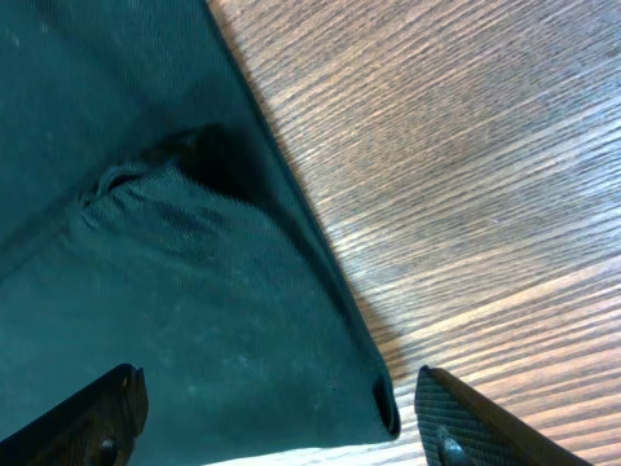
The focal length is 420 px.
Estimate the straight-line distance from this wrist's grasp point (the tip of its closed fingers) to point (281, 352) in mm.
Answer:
64

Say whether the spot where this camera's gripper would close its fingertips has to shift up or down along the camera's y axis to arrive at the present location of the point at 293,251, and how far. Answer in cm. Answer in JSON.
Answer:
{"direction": "up", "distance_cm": 2.8}

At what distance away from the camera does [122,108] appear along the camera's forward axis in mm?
129

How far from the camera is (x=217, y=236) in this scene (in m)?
0.14

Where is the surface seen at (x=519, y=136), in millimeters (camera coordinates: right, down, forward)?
(57, -26, 118)

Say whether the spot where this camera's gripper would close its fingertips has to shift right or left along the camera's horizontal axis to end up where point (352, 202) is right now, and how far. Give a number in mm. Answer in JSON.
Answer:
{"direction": "right", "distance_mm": 20}

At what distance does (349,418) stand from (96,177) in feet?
0.43

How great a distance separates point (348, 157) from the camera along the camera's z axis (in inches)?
4.99

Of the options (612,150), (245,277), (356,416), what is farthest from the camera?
(356,416)

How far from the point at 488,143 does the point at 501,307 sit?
0.182ft

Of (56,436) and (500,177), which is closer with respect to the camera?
(56,436)

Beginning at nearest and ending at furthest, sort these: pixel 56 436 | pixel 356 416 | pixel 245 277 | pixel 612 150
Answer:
1. pixel 56 436
2. pixel 612 150
3. pixel 245 277
4. pixel 356 416

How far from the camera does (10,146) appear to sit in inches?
5.57

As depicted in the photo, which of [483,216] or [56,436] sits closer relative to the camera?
[56,436]

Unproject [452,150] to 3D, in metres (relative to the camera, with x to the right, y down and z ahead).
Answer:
(0.040, -0.023, 0.122)

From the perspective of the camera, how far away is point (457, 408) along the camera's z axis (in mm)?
78

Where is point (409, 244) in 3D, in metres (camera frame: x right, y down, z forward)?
(0.031, 0.004, 0.136)

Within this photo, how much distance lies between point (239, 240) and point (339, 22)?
72mm

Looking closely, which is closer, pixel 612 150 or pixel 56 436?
pixel 56 436

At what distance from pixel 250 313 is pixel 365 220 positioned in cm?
5.4

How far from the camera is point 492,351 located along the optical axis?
5.88 inches

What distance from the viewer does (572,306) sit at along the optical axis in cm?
13.8

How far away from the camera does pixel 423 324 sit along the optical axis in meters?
0.15

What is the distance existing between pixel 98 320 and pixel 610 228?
7.23 inches

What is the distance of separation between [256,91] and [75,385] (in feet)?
0.54

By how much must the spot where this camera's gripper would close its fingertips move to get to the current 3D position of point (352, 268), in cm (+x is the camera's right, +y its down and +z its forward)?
(2.1, -2.3, 4.8)

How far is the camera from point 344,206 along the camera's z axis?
0.13m
